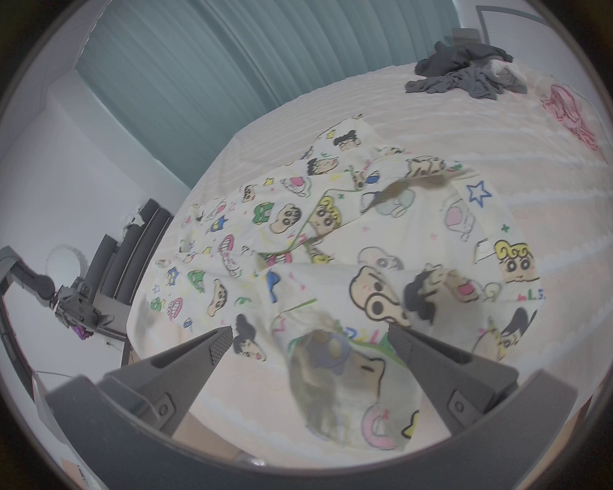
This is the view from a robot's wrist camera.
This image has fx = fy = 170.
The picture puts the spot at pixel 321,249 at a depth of 185mm.
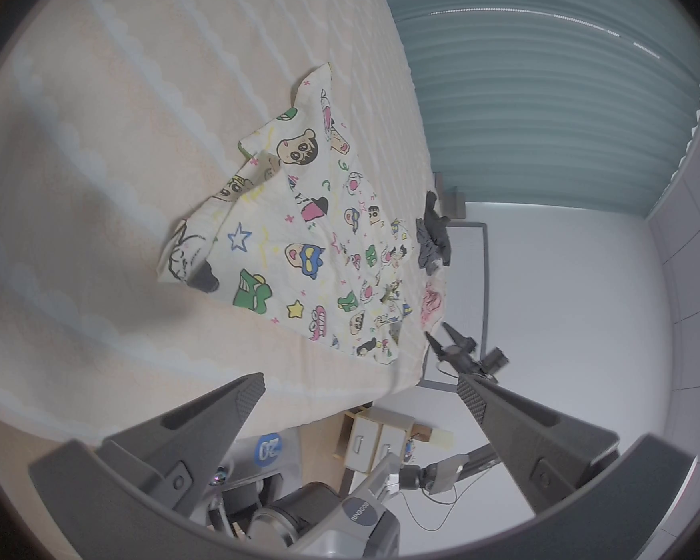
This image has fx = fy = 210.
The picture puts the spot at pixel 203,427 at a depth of 48mm.
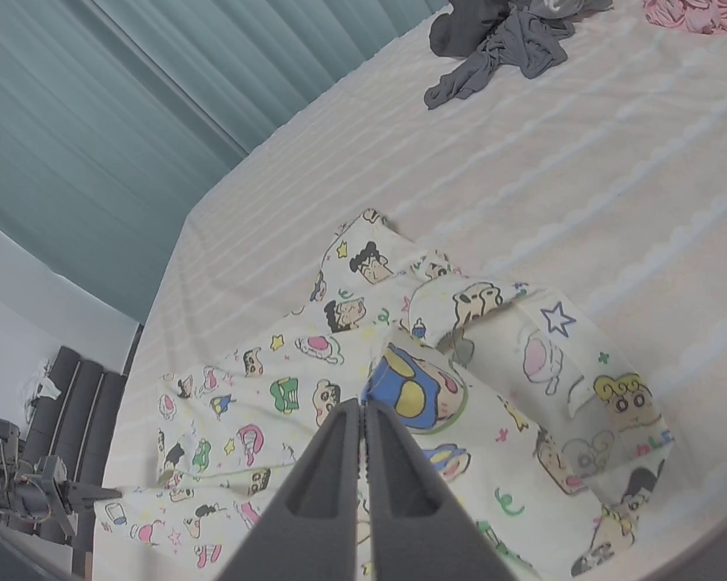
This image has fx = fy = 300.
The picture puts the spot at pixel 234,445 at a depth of 337mm.
